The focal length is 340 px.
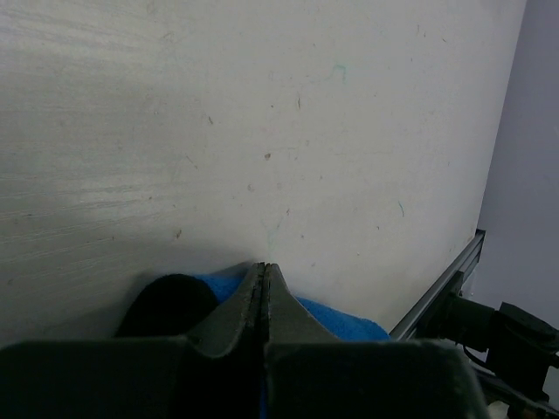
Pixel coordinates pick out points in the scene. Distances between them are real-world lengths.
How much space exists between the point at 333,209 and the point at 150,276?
0.113 meters

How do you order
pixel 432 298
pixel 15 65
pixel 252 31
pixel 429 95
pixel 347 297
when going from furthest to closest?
pixel 432 298 > pixel 429 95 > pixel 347 297 > pixel 252 31 > pixel 15 65

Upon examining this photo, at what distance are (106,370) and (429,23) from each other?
29.3 cm

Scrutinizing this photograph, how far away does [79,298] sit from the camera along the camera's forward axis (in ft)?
0.308

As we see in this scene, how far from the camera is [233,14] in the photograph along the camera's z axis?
114mm

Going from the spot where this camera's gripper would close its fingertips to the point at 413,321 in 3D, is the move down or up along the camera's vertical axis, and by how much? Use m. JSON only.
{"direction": "down", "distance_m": 0.103}

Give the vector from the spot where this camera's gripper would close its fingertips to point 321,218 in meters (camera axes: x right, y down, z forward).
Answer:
(0.028, -0.021, 0.040)

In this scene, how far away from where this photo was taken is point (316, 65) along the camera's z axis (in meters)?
0.155

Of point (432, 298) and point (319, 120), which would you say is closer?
point (319, 120)

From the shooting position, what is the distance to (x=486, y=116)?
0.494 m

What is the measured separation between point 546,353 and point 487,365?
0.257ft

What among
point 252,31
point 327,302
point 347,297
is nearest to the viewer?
point 252,31

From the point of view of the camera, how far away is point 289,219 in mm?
164

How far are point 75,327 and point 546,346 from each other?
0.482 m

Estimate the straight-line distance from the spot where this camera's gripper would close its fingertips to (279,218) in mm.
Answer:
24

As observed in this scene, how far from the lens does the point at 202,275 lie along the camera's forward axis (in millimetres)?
127

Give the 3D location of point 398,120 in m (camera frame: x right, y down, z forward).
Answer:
(0.081, -0.066, 0.241)

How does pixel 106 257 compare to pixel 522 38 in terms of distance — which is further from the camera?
pixel 522 38

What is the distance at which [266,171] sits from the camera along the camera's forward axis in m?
0.144

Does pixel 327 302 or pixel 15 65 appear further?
pixel 327 302

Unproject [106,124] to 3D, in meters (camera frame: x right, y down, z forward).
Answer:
(-0.047, -0.023, 0.090)

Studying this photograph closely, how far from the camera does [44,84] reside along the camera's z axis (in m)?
0.077

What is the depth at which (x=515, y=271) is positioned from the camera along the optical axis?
688 millimetres

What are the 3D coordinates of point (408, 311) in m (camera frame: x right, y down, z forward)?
(0.139, 0.112, 0.383)

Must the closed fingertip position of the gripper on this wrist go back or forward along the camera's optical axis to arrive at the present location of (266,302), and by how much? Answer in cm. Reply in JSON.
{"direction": "back", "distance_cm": 4.9}

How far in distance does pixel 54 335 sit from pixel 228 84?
0.093 meters

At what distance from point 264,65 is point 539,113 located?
674 mm
